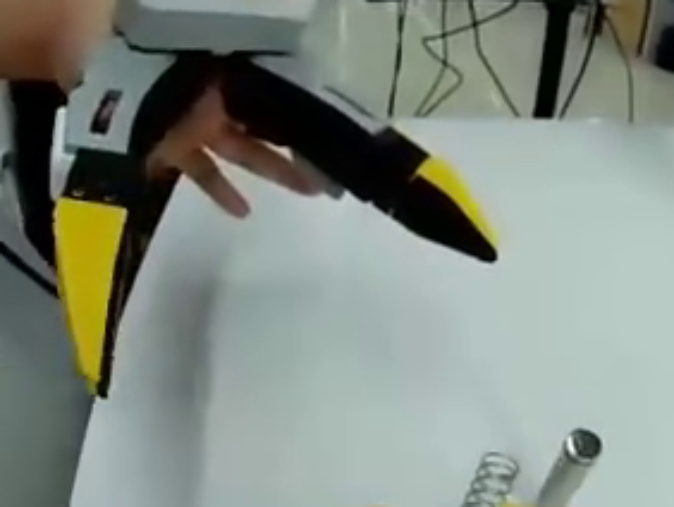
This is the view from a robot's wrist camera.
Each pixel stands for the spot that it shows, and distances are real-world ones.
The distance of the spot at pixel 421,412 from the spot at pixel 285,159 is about five inches.
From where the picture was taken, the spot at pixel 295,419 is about eight inches away.
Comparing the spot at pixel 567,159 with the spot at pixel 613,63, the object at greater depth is the spot at pixel 613,63.
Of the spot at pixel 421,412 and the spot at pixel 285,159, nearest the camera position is the spot at pixel 421,412.
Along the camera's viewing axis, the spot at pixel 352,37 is one hundred forty-six inches out.
